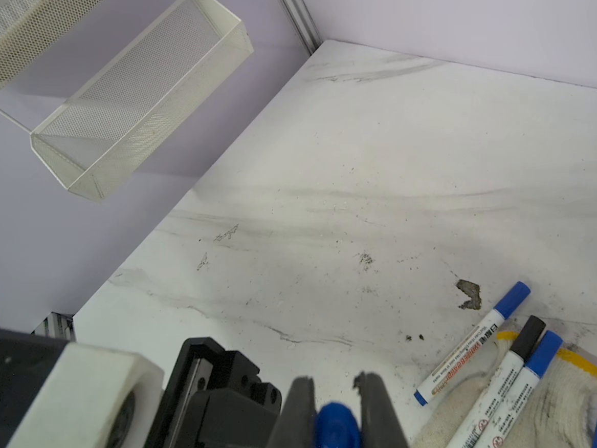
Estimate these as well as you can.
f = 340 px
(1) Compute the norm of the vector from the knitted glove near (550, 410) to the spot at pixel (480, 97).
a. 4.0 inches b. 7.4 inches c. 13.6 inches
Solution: c
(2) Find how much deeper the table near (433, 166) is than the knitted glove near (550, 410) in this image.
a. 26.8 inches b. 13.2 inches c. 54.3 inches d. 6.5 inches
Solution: d
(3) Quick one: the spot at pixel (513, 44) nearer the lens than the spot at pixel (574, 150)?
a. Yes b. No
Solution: b
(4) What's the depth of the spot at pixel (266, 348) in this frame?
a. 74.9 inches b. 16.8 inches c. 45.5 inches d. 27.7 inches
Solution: b
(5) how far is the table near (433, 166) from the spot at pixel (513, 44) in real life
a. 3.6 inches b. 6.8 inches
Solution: b
